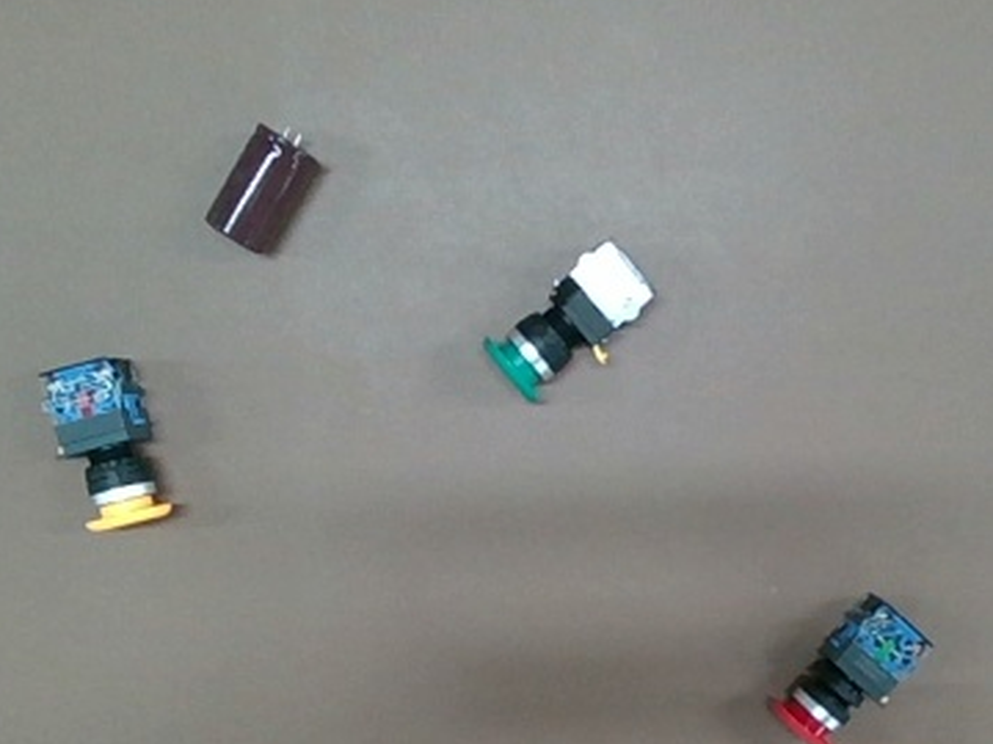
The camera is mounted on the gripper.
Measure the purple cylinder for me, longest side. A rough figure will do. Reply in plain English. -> The span of the purple cylinder along its longest direction is 5 centimeters.
